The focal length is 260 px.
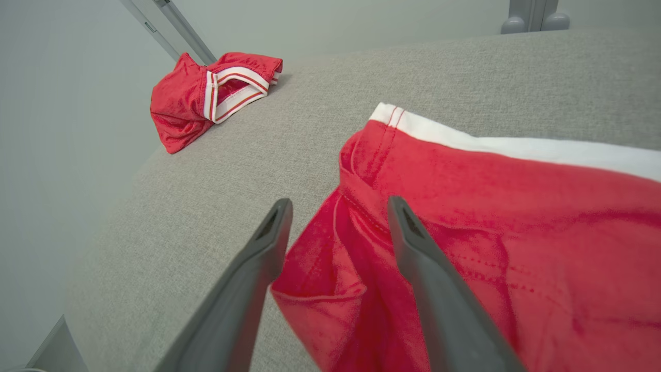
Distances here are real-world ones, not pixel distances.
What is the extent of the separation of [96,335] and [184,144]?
251mm

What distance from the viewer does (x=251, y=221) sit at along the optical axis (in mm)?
227

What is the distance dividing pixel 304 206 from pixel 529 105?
0.608 ft

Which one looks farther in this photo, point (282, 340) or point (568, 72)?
point (568, 72)

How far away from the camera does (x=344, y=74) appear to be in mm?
315

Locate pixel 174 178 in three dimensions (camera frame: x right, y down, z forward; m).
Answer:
(-0.207, -0.009, 0.334)

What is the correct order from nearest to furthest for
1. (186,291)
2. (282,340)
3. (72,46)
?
1. (282,340)
2. (186,291)
3. (72,46)

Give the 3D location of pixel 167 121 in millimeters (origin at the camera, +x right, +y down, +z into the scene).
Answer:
(-236, -92, 363)

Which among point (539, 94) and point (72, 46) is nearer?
point (539, 94)

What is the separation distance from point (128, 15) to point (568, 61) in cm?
110.6

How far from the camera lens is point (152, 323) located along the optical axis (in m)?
0.221

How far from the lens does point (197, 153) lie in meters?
0.344

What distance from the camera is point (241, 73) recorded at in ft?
1.126

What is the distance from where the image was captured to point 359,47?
0.653m

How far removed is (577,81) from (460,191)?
15.7 centimetres

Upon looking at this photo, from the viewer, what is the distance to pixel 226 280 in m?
0.069

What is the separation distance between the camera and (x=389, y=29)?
1.916ft

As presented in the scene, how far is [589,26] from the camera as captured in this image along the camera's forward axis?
0.411m

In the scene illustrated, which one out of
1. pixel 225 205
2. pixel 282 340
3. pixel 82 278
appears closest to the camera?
pixel 282 340

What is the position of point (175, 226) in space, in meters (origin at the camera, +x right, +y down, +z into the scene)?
(-0.168, 0.045, 0.273)

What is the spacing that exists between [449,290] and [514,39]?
28.6 cm

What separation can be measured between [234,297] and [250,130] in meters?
0.279
